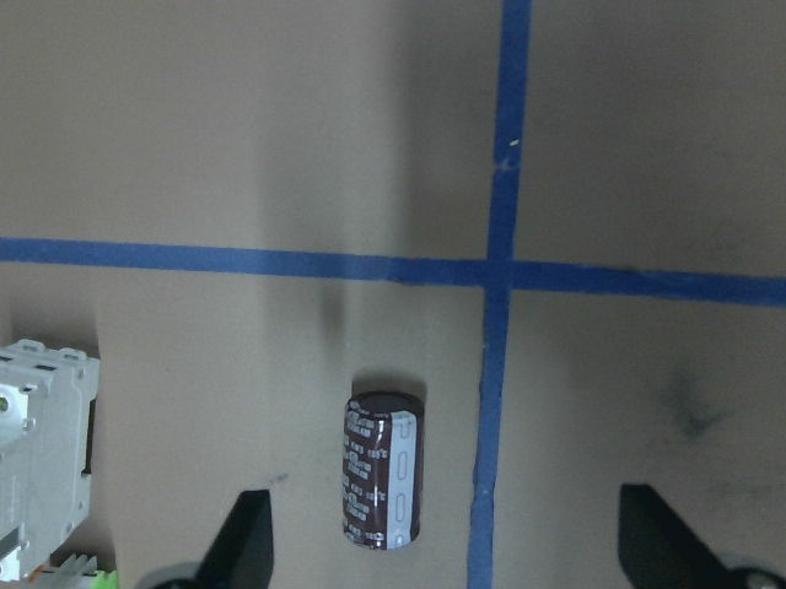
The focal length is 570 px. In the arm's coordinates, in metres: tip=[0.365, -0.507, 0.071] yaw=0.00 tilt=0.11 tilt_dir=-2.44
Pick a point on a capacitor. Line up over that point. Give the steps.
Capacitor: pixel (383, 469)
Where the gripper would land: (442, 412)
Error right in the picture ≈ -0.020 m
Error up in the picture ≈ -0.009 m
Picture right, in the arm's axes = (cos(yaw), sin(yaw)) = (cos(0.00), sin(0.00)) = (1.000, 0.000)
Picture up, in the arm's axes = (-sin(yaw), cos(yaw)) = (0.000, 1.000)
Move = error right · picture right + error up · picture up = -0.020 · (1.000, 0.000) + (-0.009) · (0.000, 1.000) = (-0.020, -0.009) m
New position = tip + move = (0.365, -0.507) + (-0.020, -0.009) = (0.345, -0.516) m
Length of the move = √((-0.020)² + (-0.009)²) = 0.022 m
Lined up before the move (within 0.02 m)? 0.022 ≥ 0.02, so no
